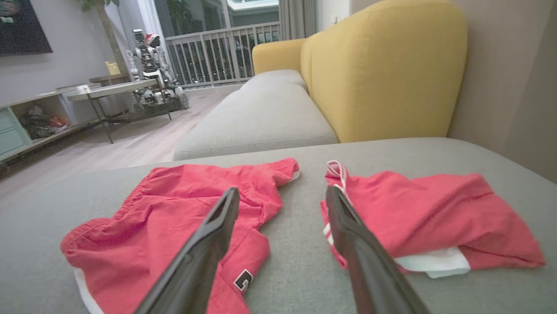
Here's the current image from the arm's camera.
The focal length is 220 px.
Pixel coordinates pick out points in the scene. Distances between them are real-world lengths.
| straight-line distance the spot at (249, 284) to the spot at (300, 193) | 6 in |
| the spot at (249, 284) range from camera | 8 in |
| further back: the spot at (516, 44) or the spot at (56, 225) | the spot at (516, 44) |
